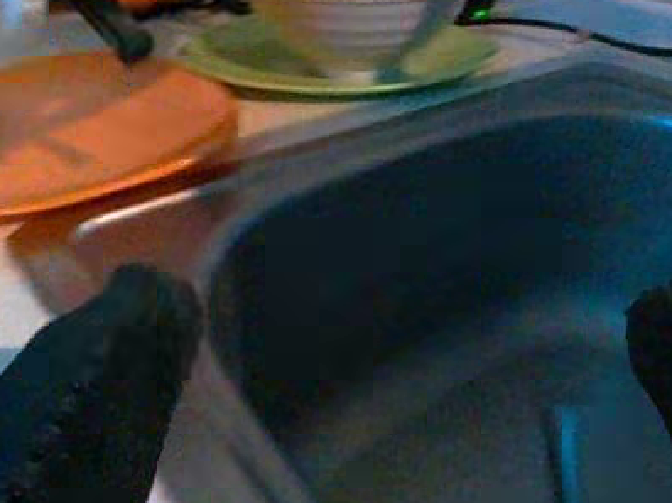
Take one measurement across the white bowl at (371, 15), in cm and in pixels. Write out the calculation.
Physical size ≈ 12.3 cm
Opposite edges: (260, 15), (455, 15)
Size in the image = 455 - 260 = 195 px
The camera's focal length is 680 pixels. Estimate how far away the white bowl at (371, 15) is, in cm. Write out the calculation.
Distance = focal length · physical size / size in the image = 680 · 12.3 / 195 = 42.9 cm
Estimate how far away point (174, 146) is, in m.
0.341
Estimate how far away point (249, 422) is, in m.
0.202
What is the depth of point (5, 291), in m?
0.257
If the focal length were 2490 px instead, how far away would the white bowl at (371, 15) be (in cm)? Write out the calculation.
Distance = focal length · physical size / size in the image = 2490 · 12.3 / 195 = 157.1 cm
